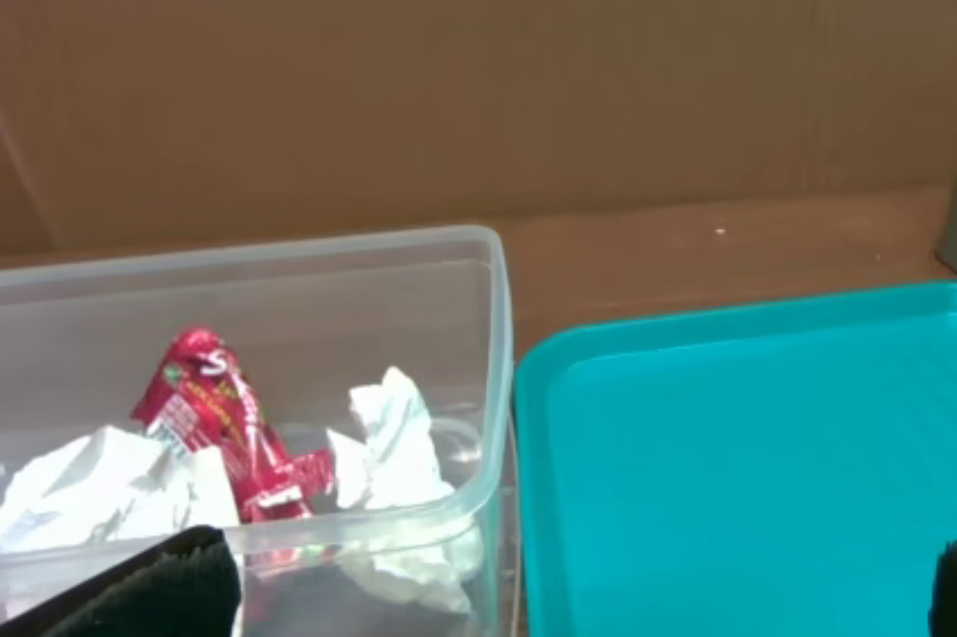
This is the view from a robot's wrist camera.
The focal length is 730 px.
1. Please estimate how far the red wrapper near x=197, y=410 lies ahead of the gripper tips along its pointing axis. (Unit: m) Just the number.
0.206
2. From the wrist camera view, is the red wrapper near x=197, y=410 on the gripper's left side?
Yes.
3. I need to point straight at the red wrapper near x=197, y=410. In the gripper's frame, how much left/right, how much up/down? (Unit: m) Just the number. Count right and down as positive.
[-0.178, 0.116]
